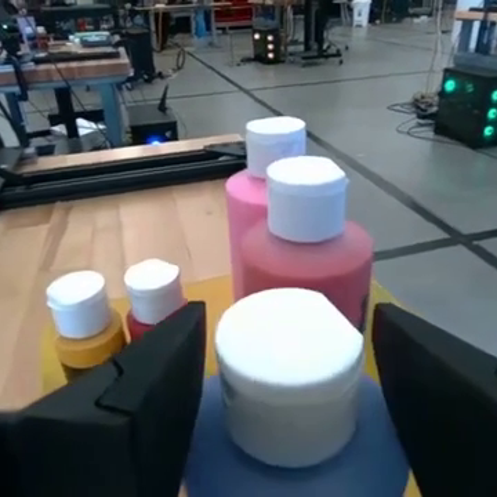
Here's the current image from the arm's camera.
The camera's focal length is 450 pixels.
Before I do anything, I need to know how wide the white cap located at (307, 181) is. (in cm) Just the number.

2.6

